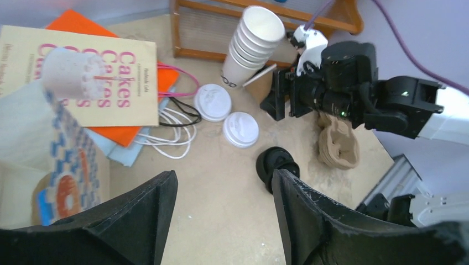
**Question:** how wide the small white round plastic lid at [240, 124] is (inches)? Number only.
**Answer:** 3.5

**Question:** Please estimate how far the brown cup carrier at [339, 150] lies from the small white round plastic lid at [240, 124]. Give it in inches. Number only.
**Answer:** 11.4

